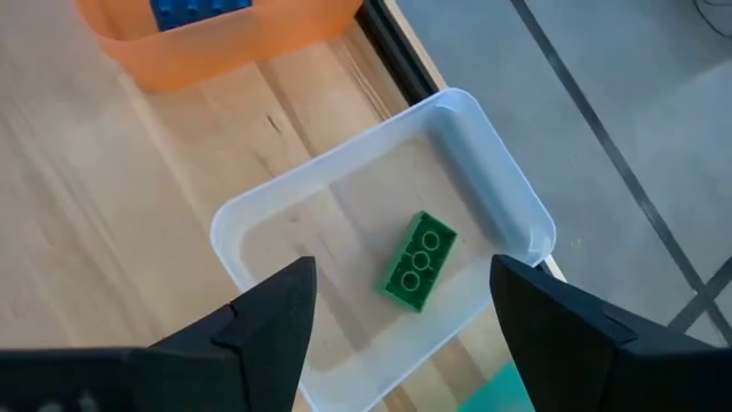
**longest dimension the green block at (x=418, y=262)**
About 2.6 inches.

